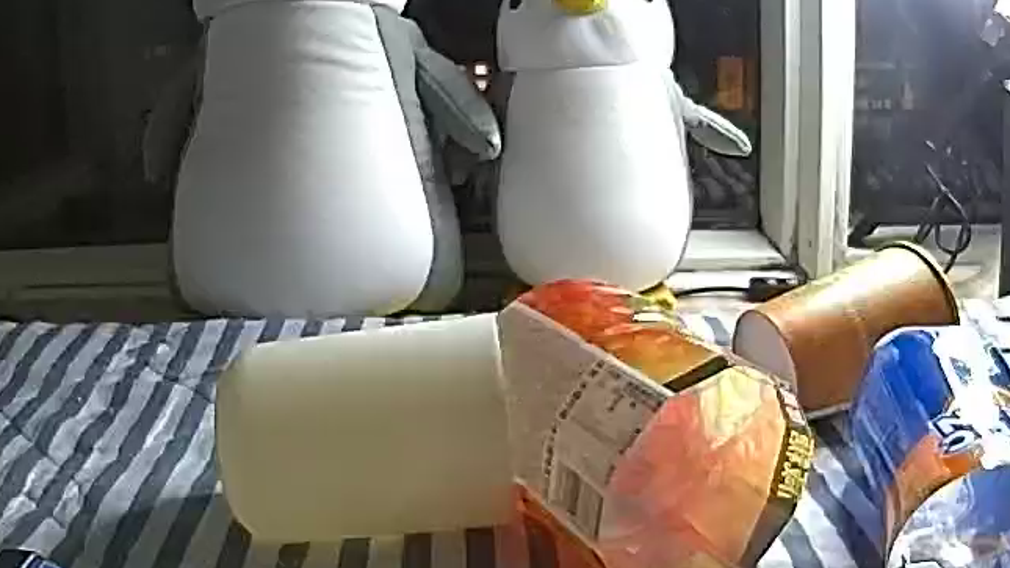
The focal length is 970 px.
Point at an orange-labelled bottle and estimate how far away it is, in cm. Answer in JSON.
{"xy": [655, 443], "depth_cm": 25.5}
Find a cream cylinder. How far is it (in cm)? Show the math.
Location: (367, 443)
Endpoints: (215, 444), (505, 419)
Apparent span = sqrt((505 - 215)^2 + (444 - 419)^2) = 291 px
Actual span ≈ 9.5 cm
Depth = focal length * actual span / apparent span = 970 * 9.5 / 291 = 31.7 cm
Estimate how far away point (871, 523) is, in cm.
31.4
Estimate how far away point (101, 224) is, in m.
0.703
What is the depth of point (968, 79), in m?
0.577
